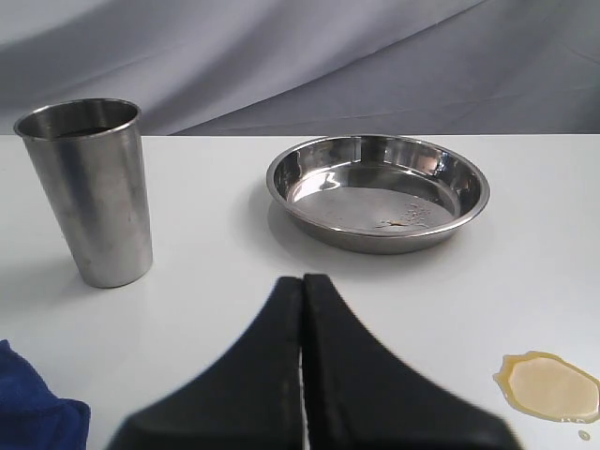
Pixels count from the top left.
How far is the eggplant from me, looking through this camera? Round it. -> Not in this picture
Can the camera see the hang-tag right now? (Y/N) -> N
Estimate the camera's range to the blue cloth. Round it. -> 27 centimeters
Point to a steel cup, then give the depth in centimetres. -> x=90, y=191, 34 centimeters
